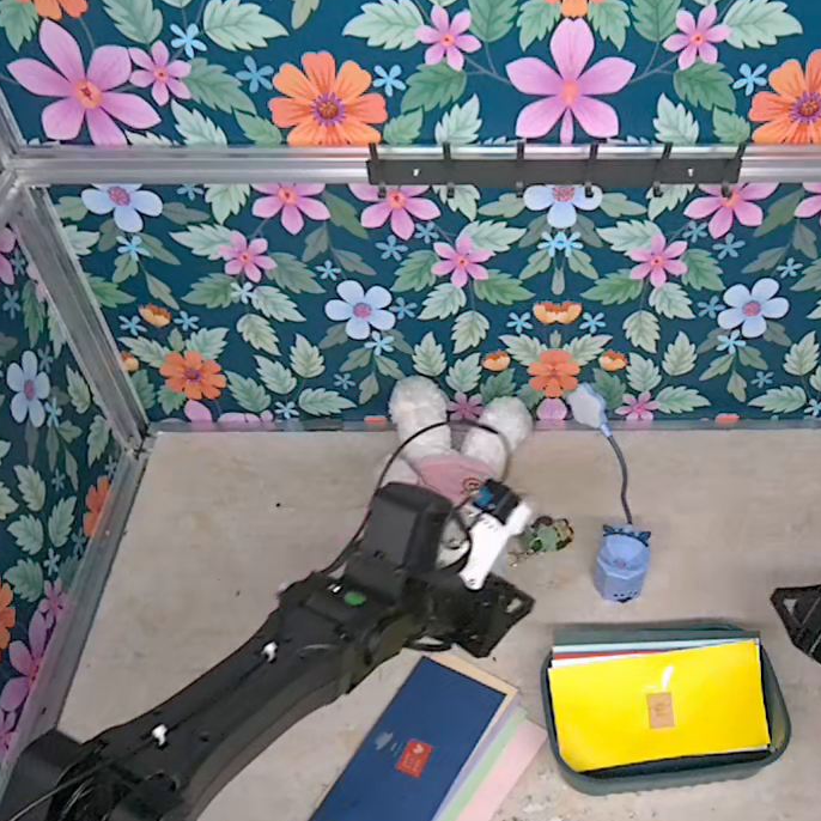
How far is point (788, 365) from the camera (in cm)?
119.1
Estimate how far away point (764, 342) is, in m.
1.166
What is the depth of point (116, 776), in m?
0.464
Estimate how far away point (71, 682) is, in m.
0.987
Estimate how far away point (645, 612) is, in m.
1.046
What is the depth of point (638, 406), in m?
1.241
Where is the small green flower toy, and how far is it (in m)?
(552, 536), 1.086 m
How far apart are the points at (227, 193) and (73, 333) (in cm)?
29.5
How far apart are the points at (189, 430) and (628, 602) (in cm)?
67.1
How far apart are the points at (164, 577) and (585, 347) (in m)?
0.611
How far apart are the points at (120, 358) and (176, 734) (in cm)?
82.7
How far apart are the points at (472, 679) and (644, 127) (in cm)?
62.4
